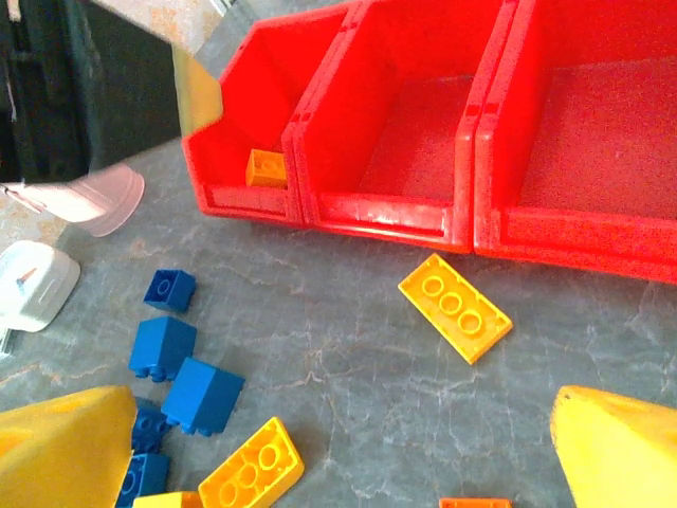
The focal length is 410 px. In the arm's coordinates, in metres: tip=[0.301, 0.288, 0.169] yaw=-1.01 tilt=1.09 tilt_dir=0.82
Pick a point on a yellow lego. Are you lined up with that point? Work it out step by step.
Yellow lego: at (461, 314)
Where the gripper would land if lowered straight down: (479, 467)
Error right in the image ~ 0.007 m, ignoring height (the point only appears left of the landing spot because of the viewpoint)
Error up in the image ~ 0.076 m
Image right, in the arm's axes = (cos(yaw), sin(yaw)) = (cos(-1.01), sin(-1.01)) = (0.532, -0.847)
Image up, in the arm's axes = (-sin(yaw), cos(yaw)) = (0.847, 0.532)
Move = error right * image right + error up * image up = 0.007 * (0.532, -0.847) + 0.076 * (0.847, 0.532) = (0.068, 0.035) m
New position = tip + move = (0.301, 0.288) + (0.068, 0.035) = (0.369, 0.323) m
Length of the move = sqrt(0.068**2 + 0.035**2) = 0.076 m
Lined up (within 0.02 m)? 0.076 >= 0.02, so no
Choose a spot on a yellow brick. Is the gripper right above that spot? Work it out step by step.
Yellow brick: at (267, 169)
Where the gripper would land if lowered straight down: (479, 467)
Error right in the image ~ -0.132 m
Error up in the image ~ 0.233 m
Image right, in the arm's axes = (cos(yaw), sin(yaw)) = (cos(-1.01), sin(-1.01)) = (0.532, -0.847)
Image up, in the arm's axes = (-sin(yaw), cos(yaw)) = (0.847, 0.532)
Move = error right * image right + error up * image up = -0.132 * (0.532, -0.847) + 0.233 * (0.847, 0.532) = (0.127, 0.236) m
New position = tip + move = (0.301, 0.288) + (0.127, 0.236) = (0.428, 0.524) m
Length of the move = sqrt(0.127**2 + 0.236**2) = 0.268 m
Lined up (within 0.02 m)? 0.268 >= 0.02, so no
